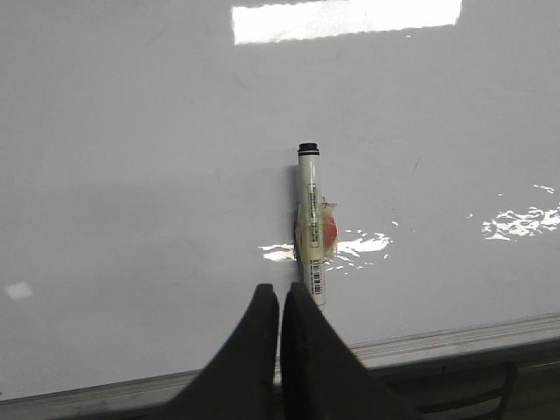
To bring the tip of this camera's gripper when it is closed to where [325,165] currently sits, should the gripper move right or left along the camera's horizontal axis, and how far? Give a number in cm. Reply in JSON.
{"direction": "right", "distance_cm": 3.4}

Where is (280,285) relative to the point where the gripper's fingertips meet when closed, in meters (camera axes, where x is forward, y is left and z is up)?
(0.196, 0.000, -0.034)

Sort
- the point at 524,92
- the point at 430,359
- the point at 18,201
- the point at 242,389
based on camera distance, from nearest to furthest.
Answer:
1. the point at 242,389
2. the point at 18,201
3. the point at 430,359
4. the point at 524,92

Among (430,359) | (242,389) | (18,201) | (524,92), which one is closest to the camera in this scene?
(242,389)

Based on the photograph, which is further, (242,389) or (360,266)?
(360,266)

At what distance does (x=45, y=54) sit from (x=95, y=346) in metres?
0.202

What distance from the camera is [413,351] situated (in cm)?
32.2

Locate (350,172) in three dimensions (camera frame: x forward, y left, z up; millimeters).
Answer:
(324, -52, 15)

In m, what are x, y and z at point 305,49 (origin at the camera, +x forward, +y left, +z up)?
(0.322, -0.019, 0.107)

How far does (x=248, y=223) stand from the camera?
1.022 feet

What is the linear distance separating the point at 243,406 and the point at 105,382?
0.906ft

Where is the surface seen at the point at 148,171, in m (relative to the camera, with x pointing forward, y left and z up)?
(0.305, 0.093, 0.015)

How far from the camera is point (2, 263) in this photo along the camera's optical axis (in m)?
0.291

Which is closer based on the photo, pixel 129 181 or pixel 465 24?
pixel 129 181

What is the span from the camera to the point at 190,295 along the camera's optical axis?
1.000ft

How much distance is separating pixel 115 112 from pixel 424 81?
23.1 centimetres

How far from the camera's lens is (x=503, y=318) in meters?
0.334

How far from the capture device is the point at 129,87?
1.002ft

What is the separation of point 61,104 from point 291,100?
160mm

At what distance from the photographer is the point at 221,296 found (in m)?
0.307

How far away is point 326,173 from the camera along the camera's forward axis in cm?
32.1

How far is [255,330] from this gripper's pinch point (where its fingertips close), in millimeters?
30

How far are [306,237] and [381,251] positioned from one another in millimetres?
68

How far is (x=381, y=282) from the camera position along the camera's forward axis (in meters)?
0.323

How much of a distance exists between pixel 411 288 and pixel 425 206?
0.063 meters

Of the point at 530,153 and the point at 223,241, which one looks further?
the point at 530,153

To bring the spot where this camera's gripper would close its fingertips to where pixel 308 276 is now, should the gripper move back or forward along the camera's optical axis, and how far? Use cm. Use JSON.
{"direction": "forward", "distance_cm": 17.9}
